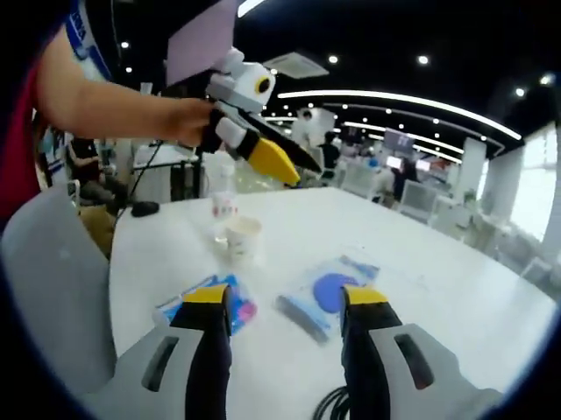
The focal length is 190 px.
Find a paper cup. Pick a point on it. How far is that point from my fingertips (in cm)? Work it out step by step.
Where the fingertips would meet: at (299, 282), depth ≈ 12.8 cm
Paper cup: at (242, 229), depth ≈ 33.5 cm
Ahead = object depth − fingertip depth = 33.5 − 12.8 = 20.7 cm
Right of the fingertips ≈ -8.9 cm
Down from the fingertips ≈ -1.3 cm
Distance = √(ahead² + right² + down²) = √(20.7² + (-8.9)² + (-1.3)²) = 22.6 cm
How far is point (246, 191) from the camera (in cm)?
341.2
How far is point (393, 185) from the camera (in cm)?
227.4
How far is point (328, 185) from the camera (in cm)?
311.2
